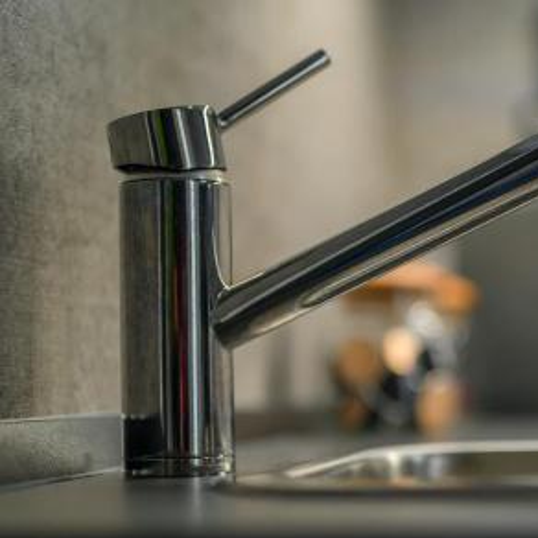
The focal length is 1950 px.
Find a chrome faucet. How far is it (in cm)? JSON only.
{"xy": [234, 314], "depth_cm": 84.4}
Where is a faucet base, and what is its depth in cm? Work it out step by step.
Location: (181, 467)
Endpoints: (126, 468), (233, 467)
Size in the image = √((233 − 126)² + (468 − 467)²) = 107 px
True size ≈ 4.6 cm
Distance from the camera = focal length × true size ÷ size in the image = 1950 × 4.6 ÷ 107 = 83.8 cm
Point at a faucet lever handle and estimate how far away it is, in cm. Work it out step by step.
Location: (273, 89)
Endpoints: (218, 124), (328, 56)
Size in the image = √((328 − 218)² + (124 − 56)²) = 129 px
True size ≈ 5.9 cm
Distance from the camera = focal length × true size ÷ size in the image = 1950 × 5.9 ÷ 129 = 89.2 cm
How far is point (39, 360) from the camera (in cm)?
85.9
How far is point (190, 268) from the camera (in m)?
0.850
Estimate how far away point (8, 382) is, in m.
0.825
